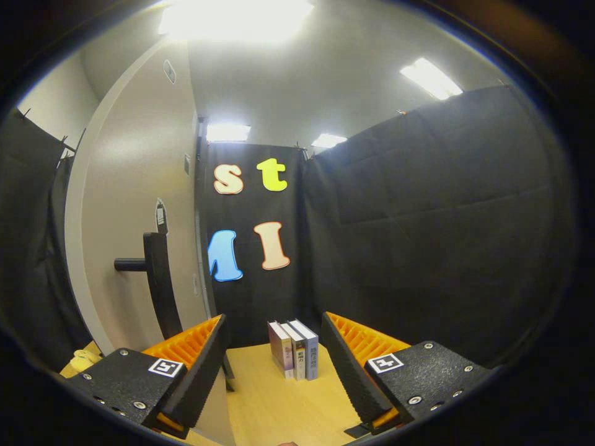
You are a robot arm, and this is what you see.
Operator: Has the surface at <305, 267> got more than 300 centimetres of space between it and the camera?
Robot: nope
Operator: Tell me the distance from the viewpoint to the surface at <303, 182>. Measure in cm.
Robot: Maybe 135.9 centimetres.
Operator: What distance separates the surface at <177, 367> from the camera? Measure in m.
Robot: The camera is 0.055 metres from the surface at <177, 367>.
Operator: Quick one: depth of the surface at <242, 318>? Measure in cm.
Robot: Somewhere near 100.0 centimetres.
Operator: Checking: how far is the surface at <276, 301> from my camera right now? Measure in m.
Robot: I'd say 1.096 metres.
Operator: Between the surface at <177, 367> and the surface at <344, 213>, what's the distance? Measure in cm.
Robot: Close to 108.7 centimetres.
